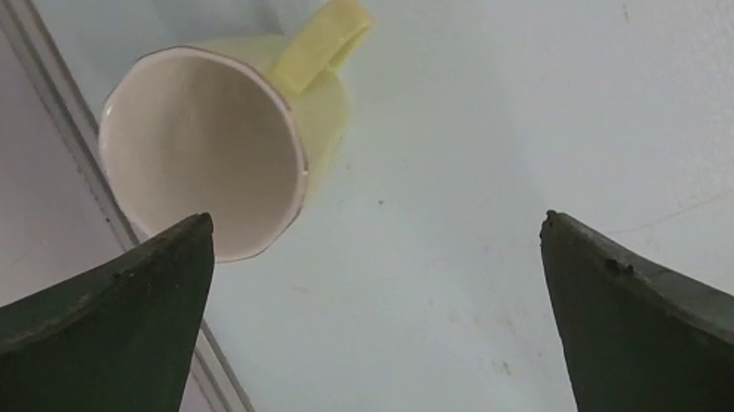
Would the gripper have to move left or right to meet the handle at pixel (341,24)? Left.
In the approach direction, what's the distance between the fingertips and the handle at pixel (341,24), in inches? 4 in.
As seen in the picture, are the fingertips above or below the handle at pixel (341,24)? Below.
